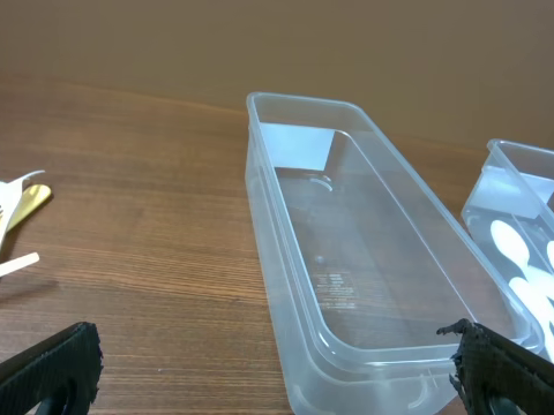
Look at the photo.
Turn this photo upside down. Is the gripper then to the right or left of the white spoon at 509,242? right
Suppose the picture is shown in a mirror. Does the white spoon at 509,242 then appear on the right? no
